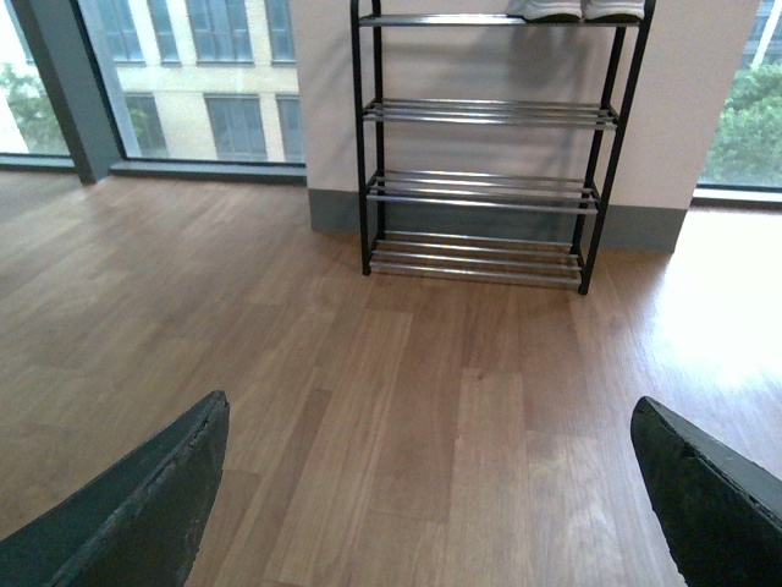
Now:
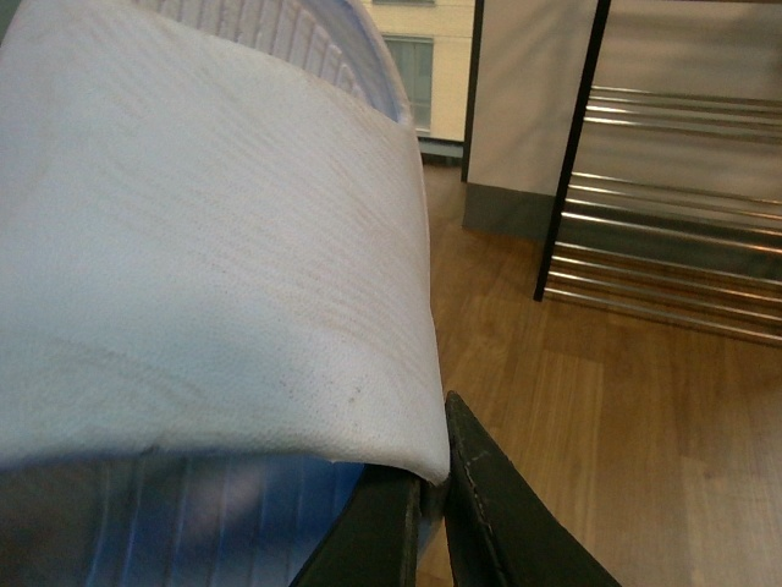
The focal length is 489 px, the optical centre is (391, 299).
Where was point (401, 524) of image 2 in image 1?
on the gripper
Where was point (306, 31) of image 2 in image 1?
out of view
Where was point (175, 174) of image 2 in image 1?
out of view
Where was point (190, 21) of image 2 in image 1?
out of view
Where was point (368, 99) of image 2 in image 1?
out of view
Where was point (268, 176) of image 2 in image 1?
out of view
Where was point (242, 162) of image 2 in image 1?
out of view
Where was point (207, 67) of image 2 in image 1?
out of view
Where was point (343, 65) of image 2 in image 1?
out of view
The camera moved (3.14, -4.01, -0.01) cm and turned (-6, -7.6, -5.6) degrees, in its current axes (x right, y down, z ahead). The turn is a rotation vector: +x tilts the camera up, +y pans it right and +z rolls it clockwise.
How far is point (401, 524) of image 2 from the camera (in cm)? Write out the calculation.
In image 1: it moves with the camera, so can't triangulate
Depth ≈ 6.3 cm
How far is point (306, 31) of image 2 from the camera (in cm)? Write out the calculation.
In image 1: out of view, so can't triangulate
Depth ≈ 9.9 cm
